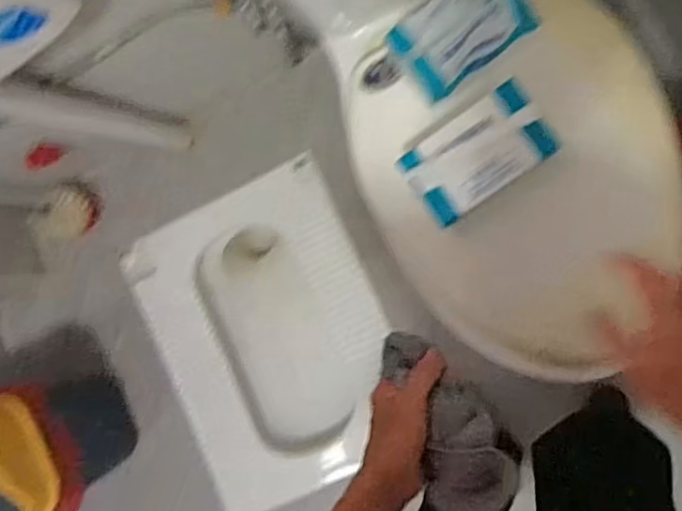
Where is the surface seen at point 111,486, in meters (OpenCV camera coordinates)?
(-0.410, 0.411, 1.254)

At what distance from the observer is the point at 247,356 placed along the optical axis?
4.259ft

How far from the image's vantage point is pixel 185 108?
3.997 ft

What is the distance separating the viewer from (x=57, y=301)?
1.355 m

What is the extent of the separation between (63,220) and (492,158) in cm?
95.6

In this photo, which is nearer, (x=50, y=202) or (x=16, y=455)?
(x=16, y=455)

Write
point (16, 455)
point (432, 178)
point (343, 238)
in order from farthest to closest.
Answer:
point (343, 238) → point (16, 455) → point (432, 178)

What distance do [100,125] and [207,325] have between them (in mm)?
431

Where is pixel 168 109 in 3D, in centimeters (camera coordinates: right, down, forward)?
(-31.6, -27.4, 120.0)

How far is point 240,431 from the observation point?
133.4 cm

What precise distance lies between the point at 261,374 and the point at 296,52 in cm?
61.5

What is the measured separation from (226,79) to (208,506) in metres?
0.817

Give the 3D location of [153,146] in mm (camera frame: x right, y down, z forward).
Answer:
(-350, -209, 1233)

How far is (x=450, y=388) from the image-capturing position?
1.761 ft

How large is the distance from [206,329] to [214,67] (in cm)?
51.0

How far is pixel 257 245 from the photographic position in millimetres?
1357

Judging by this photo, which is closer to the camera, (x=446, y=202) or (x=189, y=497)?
(x=446, y=202)

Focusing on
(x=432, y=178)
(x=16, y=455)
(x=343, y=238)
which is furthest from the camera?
(x=343, y=238)

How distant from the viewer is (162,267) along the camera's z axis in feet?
4.388

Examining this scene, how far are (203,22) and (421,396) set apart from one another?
0.872m

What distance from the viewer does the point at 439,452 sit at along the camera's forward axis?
517 millimetres

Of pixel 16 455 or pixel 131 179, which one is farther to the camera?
pixel 131 179

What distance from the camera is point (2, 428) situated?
40.60 inches
